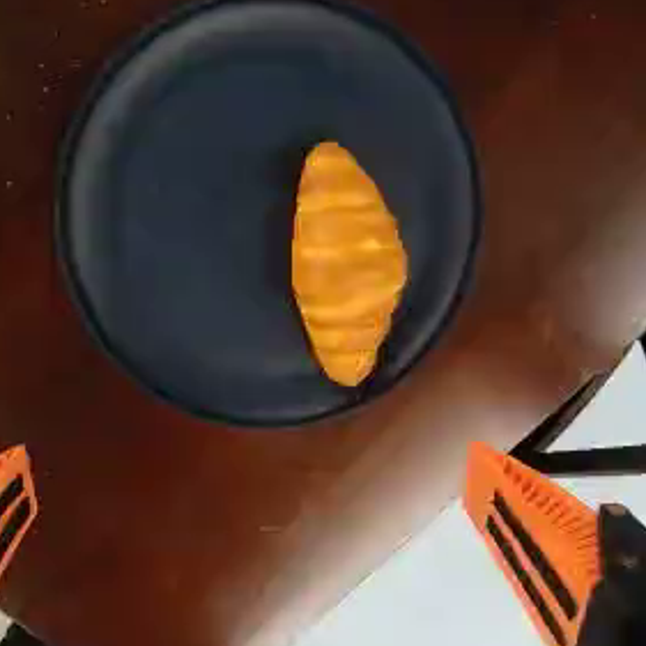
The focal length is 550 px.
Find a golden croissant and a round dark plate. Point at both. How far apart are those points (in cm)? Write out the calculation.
Golden croissant: pixel (350, 267), depth ≈ 31.0 cm
Round dark plate: pixel (168, 274), depth ≈ 34.8 cm
Gap across the image ≈ 10.8 cm
Depth gap = 34.8 − 31.0 = 3.8 cm
Total distance = √(gap across the image² + depth gap²) = √(10.8² + 3.8²) = 11.4 cm
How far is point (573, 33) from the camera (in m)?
0.331
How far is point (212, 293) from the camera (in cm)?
35.2
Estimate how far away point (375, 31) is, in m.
0.313
